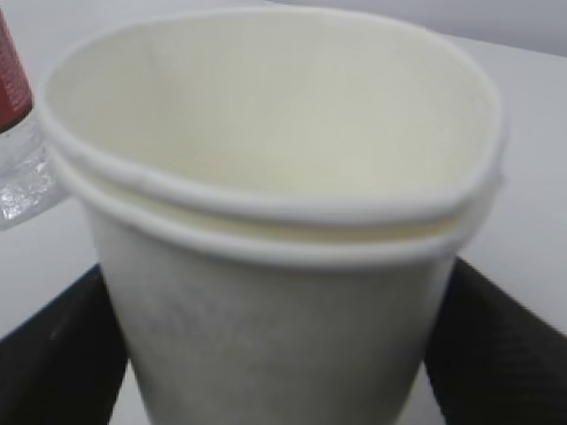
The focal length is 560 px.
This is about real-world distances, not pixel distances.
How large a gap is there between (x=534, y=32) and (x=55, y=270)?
290 millimetres

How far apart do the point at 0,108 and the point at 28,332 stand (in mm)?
138

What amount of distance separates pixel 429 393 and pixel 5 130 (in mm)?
167

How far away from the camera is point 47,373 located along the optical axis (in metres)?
0.083

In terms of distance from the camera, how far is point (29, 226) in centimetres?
22.4

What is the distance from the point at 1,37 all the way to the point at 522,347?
196 millimetres

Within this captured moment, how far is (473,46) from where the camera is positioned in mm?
332

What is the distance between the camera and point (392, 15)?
38.4 centimetres

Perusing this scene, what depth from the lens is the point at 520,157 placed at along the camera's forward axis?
0.756 ft

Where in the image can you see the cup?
(278,296)

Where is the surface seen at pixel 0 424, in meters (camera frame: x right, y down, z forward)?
(-0.033, 0.025, 0.069)

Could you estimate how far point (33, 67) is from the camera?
374 millimetres

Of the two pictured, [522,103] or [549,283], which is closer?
[549,283]

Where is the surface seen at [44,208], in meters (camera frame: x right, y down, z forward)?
(-0.097, -0.002, 0.230)

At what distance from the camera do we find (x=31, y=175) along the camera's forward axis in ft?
0.718

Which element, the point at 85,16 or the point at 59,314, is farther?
the point at 85,16

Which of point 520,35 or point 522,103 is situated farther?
point 520,35

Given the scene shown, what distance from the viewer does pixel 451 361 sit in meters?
0.106
